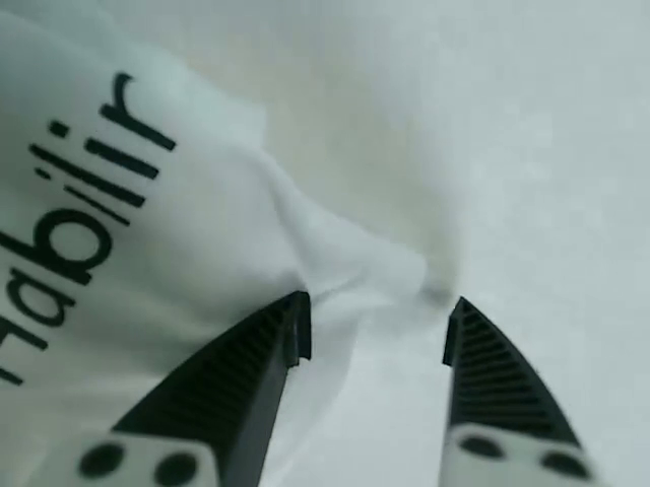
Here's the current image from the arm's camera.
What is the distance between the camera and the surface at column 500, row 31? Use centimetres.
roughly 9.0 centimeters

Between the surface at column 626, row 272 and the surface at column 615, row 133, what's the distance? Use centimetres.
roughly 4.0 centimeters

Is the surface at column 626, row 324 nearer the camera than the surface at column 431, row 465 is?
yes

